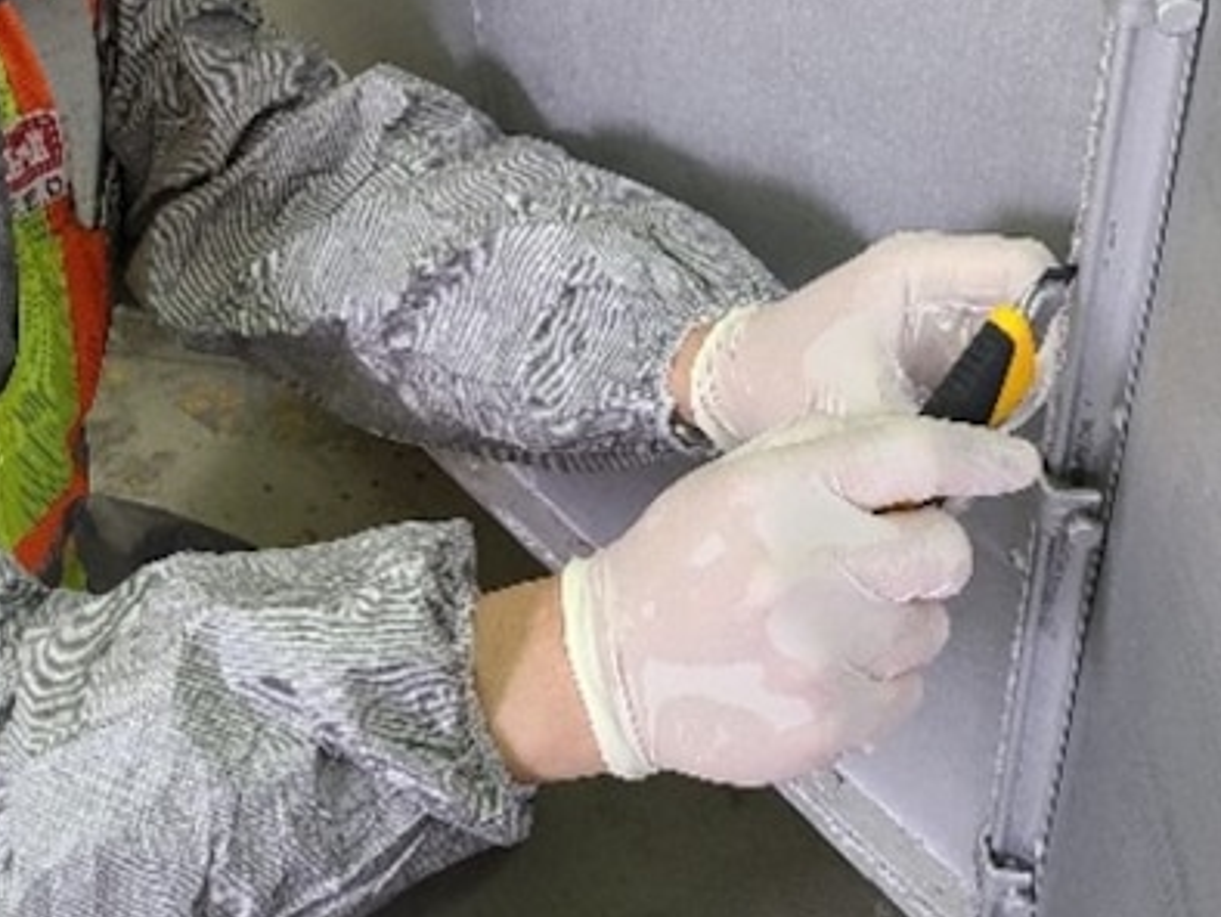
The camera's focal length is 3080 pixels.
Q: Hey, how wide's the white latex glove near (782, 596)? (Unit: metres) Just the number.
A: 0.104
